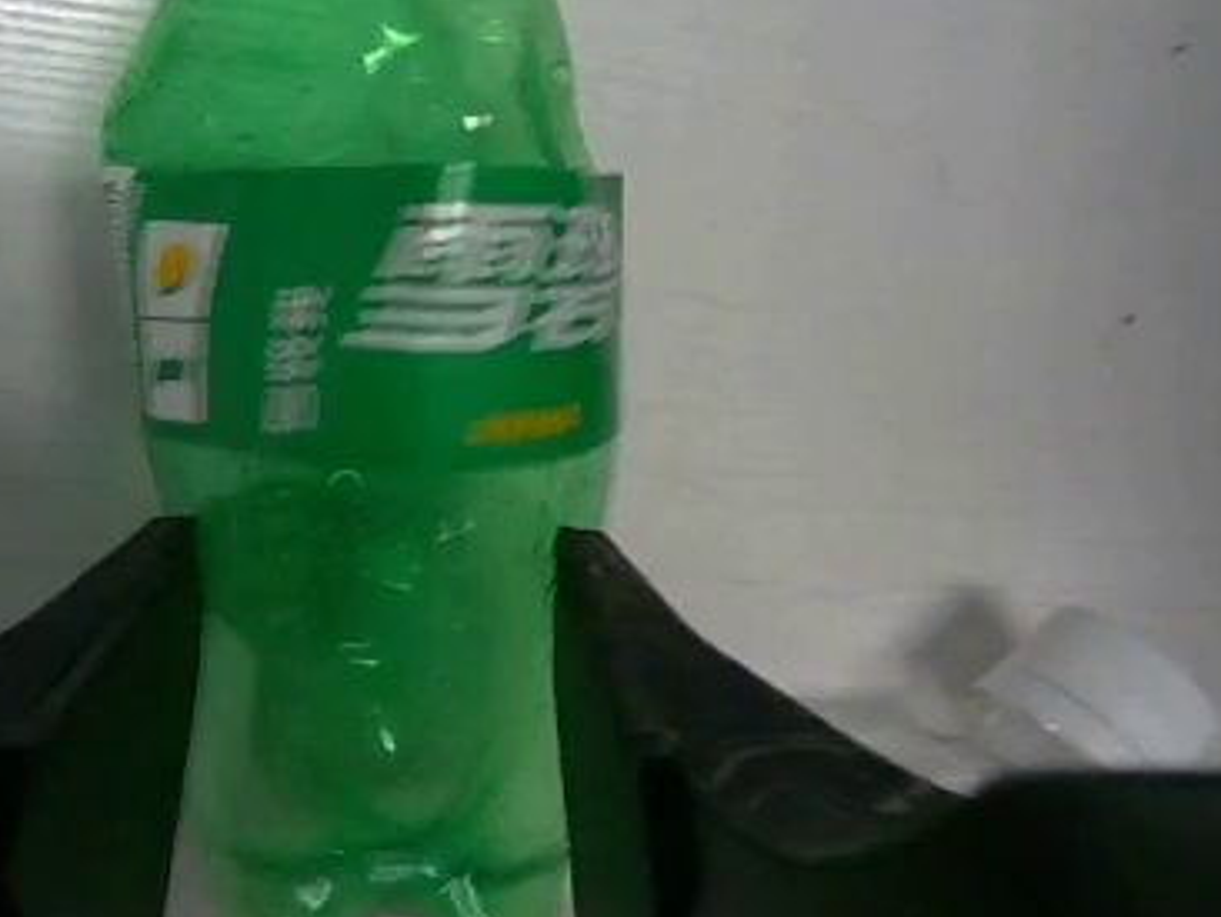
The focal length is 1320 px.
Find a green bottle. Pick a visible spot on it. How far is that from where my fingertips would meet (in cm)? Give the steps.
Where the fingertips would meet: pixel (377, 553), depth ≈ 14.9 cm
Green bottle: pixel (358, 428), depth ≈ 13.5 cm
Ahead = object depth − fingertip depth = 13.5 − 14.9 = -1.4 cm
Right of the fingertips ≈ -0.1 cm
Down from the fingertips ≈ -1.4 cm
Straight-line distance = √(ahead² + right² + down²) = √((-1.4)² + (-0.1)² + (-1.4)²) = 2.0 cm
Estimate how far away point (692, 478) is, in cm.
21.4
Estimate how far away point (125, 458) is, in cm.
18.5
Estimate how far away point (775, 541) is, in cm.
22.2
